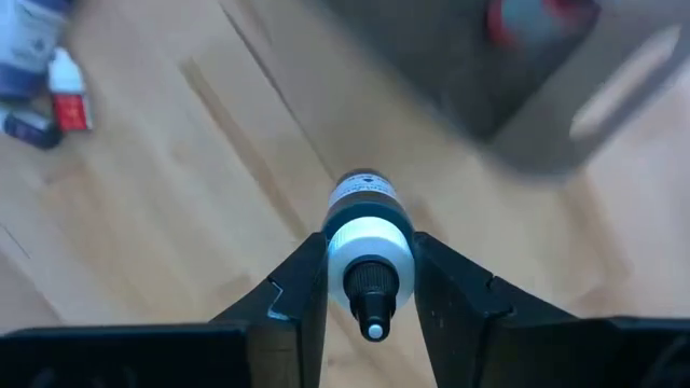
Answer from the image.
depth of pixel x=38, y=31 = 19.4 cm.
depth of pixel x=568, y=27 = 21.8 cm.
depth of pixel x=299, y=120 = 23.1 cm.
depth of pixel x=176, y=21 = 21.9 cm.
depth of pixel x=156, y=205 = 24.2 cm.
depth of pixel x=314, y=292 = 7.3 cm.
